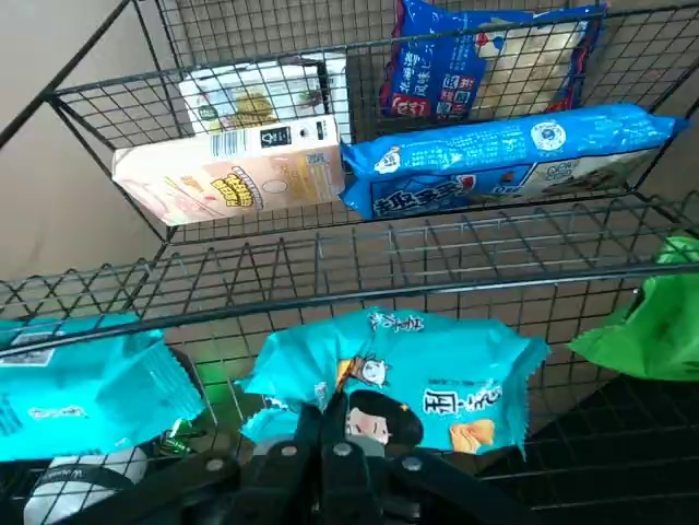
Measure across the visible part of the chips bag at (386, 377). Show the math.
True span ≈ 9.8 cm
Opposite edges: (252, 370), (526, 386)
Apparent span = sqrt((526 - 252)^2 + (386 - 370)^2) = 274 px
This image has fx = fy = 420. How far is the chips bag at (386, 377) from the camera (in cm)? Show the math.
Depth = focal length * true span / apparent span = 420 * 9.8 / 274 = 15.0 cm
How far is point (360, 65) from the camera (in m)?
0.428
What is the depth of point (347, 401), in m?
0.147
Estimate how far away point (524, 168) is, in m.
0.289
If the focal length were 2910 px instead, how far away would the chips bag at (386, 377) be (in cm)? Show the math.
Depth = focal length * true span / apparent span = 2910 * 9.8 / 274 = 104.1 cm
